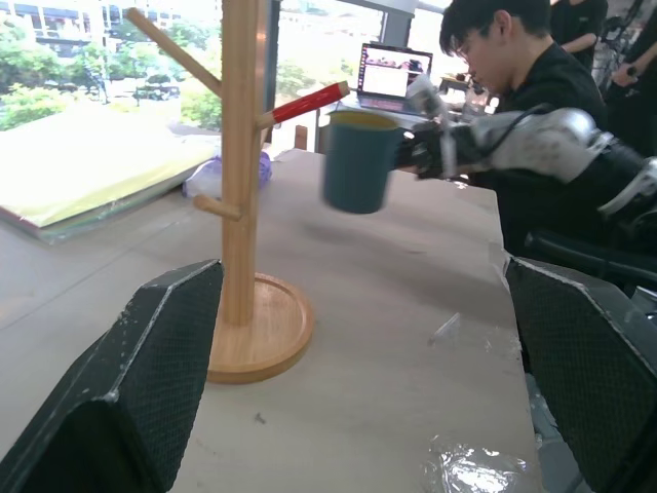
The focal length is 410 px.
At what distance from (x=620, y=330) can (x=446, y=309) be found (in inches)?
13.55

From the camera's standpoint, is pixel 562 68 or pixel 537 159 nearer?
pixel 537 159

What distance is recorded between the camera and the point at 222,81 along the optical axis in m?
0.23

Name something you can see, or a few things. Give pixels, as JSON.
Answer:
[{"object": "laptop screen", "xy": [385, 74]}]

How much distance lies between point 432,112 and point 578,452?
441 mm

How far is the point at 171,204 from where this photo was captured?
53.0cm

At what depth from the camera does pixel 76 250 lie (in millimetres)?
416

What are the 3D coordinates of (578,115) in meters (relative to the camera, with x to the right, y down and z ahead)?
(0.247, -0.131, 0.396)

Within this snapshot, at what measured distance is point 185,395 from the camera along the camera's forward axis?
0.07m

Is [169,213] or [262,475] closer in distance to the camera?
[262,475]

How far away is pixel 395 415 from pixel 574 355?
23.2cm

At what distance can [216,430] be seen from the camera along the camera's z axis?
252 millimetres

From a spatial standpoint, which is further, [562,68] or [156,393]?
[562,68]

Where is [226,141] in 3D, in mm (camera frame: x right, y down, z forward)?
(-63, -66, 249)

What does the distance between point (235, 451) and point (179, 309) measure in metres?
0.20

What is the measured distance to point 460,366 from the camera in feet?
1.10

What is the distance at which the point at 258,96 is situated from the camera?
0.24 metres

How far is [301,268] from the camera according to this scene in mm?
428
